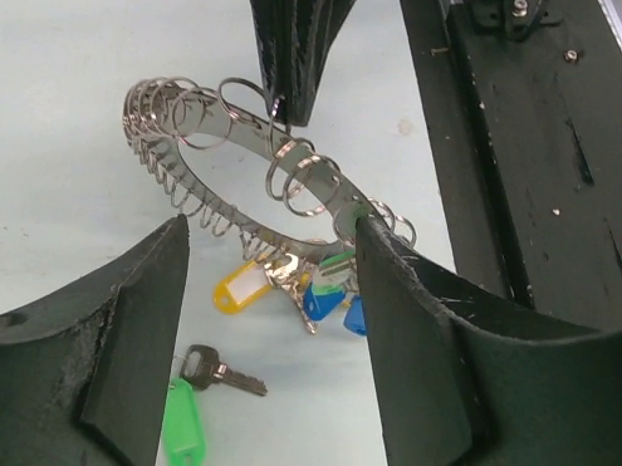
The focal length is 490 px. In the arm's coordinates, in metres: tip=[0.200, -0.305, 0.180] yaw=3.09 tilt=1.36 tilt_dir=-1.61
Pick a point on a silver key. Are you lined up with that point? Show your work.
Silver key: pixel (202, 368)
Spot straight below the gripper: (288, 323)
Offset right in the picture ≈ -0.051 m
Offset up in the picture ≈ -0.026 m
Picture right, in the arm's axes = (cos(yaw), sin(yaw)) = (cos(3.09), sin(3.09)) = (-0.999, 0.052)
Picture up, in the arm's axes = (-sin(yaw), cos(yaw)) = (-0.052, -0.999)
Move = offset right × picture right + offset up × picture up = -0.051 × (-0.999, 0.052) + (-0.026) × (-0.052, -0.999) = (0.052, 0.023) m
Target = tip + move = (0.200, -0.305) + (0.052, 0.023) = (0.252, -0.282) m
Length of the move = √(0.052² + 0.023²) = 0.057 m
Lined up (within 0.02 m)? 0.057 ≥ 0.02, so no
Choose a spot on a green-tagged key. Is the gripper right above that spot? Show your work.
Green-tagged key: pixel (184, 435)
Spot straight below the gripper: (288, 323)
Offset right in the picture ≈ -0.059 m
Offset up in the picture ≈ -0.060 m
Picture right, in the arm's axes = (cos(yaw), sin(yaw)) = (cos(3.09), sin(3.09)) = (-0.999, 0.052)
Picture up, in the arm's axes = (-sin(yaw), cos(yaw)) = (-0.052, -0.999)
Move = offset right × picture right + offset up × picture up = -0.059 × (-0.999, 0.052) + (-0.060) × (-0.052, -0.999) = (0.062, 0.057) m
Target = tip + move = (0.200, -0.305) + (0.062, 0.057) = (0.262, -0.248) m
Length of the move = √(0.062² + 0.057²) = 0.084 m
Lined up (within 0.02 m)? 0.084 ≥ 0.02, so no
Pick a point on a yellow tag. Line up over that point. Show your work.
Yellow tag: pixel (244, 284)
Spot straight below the gripper: (288, 323)
Offset right in the picture ≈ -0.027 m
Offset up in the picture ≈ 0.024 m
Picture right, in the arm's axes = (cos(yaw), sin(yaw)) = (cos(3.09), sin(3.09)) = (-0.999, 0.052)
Picture up, in the arm's axes = (-sin(yaw), cos(yaw)) = (-0.052, -0.999)
Move = offset right × picture right + offset up × picture up = -0.027 × (-0.999, 0.052) + 0.024 × (-0.052, -0.999) = (0.026, -0.025) m
Target = tip + move = (0.200, -0.305) + (0.026, -0.025) = (0.226, -0.330) m
Length of the move = √(0.026² + (-0.025)²) = 0.036 m
Lined up to begin with (within 0.02 m)? 0.036 ≥ 0.02, so no
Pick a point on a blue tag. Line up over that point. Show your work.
Blue tag: pixel (317, 305)
Spot straight below the gripper: (288, 323)
Offset right in the picture ≈ 0.018 m
Offset up in the picture ≈ 0.006 m
Picture right, in the arm's axes = (cos(yaw), sin(yaw)) = (cos(3.09), sin(3.09)) = (-0.999, 0.052)
Picture up, in the arm's axes = (-sin(yaw), cos(yaw)) = (-0.052, -0.999)
Move = offset right × picture right + offset up × picture up = 0.018 × (-0.999, 0.052) + 0.006 × (-0.052, -0.999) = (-0.018, -0.005) m
Target = tip + move = (0.200, -0.305) + (-0.018, -0.005) = (0.182, -0.310) m
Length of the move = √((-0.018)² + (-0.005)²) = 0.019 m
Lined up to begin with (within 0.02 m)? 0.019 < 0.02, so yes
